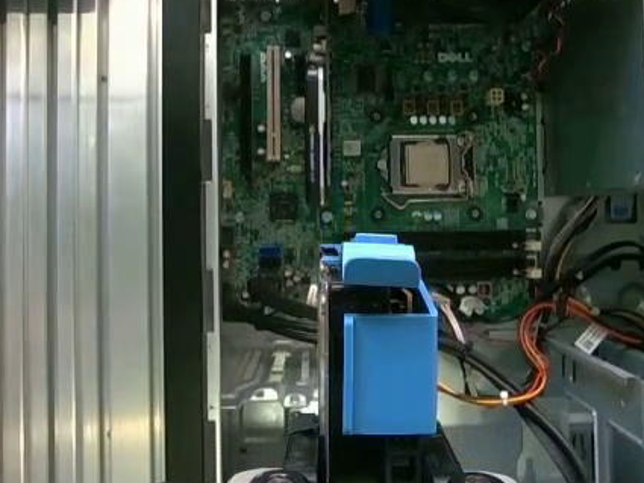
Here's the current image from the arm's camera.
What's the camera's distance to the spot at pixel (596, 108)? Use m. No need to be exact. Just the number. 0.37
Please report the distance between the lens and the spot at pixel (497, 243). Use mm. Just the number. 451
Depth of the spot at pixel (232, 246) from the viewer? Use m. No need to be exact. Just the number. 0.45
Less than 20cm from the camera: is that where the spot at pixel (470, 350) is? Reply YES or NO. NO
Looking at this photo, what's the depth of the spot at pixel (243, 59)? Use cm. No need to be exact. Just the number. 44
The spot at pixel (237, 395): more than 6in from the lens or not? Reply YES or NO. YES
